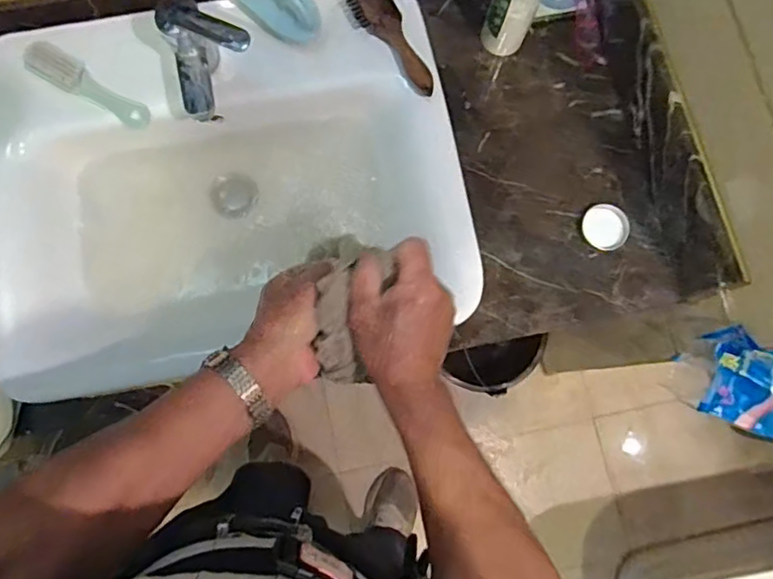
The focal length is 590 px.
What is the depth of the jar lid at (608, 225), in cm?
76.4
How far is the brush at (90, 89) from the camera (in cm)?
70.5
